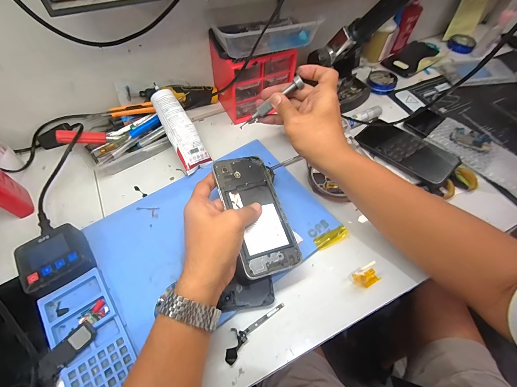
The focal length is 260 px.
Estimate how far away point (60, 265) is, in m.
0.32
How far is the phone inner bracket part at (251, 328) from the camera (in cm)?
32.0
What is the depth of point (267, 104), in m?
0.37
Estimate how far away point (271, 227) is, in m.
0.34
